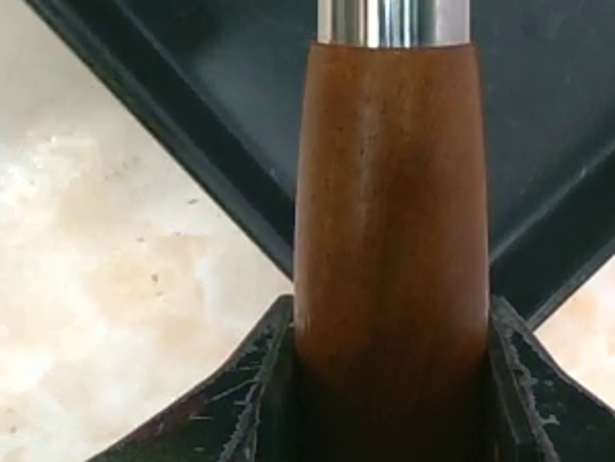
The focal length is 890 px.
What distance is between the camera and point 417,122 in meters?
0.111

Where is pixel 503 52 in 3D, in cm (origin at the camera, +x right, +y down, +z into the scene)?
(6.1, -5.6, 26.9)

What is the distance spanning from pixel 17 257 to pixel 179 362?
0.057 meters

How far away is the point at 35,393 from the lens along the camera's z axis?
263 mm

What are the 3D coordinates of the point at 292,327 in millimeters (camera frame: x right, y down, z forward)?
(-2, 13, 126)

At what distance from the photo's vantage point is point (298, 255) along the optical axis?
0.122 meters

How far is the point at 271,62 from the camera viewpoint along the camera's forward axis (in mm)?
247

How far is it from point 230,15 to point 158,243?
0.220 ft

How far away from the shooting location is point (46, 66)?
231mm

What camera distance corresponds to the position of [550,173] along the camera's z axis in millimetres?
292

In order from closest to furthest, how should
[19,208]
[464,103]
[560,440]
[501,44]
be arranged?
[560,440]
[464,103]
[19,208]
[501,44]

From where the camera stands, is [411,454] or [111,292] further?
[111,292]

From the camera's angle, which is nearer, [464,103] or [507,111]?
[464,103]

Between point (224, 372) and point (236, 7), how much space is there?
0.151m

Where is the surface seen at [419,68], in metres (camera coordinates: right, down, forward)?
(0.014, -0.021, 0.111)

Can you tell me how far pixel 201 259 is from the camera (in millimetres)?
264

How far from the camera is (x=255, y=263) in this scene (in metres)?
0.270

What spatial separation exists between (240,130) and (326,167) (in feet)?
0.457

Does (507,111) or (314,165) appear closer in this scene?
(314,165)

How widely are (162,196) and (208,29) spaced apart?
1.88 inches

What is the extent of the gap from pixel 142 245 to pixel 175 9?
0.218 feet

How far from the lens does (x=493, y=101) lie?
0.902ft

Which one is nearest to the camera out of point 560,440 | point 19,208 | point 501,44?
point 560,440
